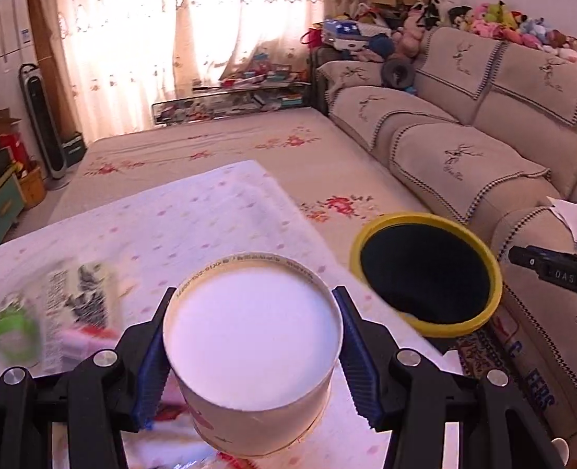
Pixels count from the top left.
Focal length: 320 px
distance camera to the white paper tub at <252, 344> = 0.088 metres.
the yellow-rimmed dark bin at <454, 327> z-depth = 0.333 metres.
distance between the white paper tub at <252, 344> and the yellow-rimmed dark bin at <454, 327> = 0.330 metres.
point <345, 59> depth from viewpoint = 2.034 metres.
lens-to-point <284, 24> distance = 2.337 metres.
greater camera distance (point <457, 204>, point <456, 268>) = Point <457, 204>.
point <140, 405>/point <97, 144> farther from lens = Point <97, 144>.
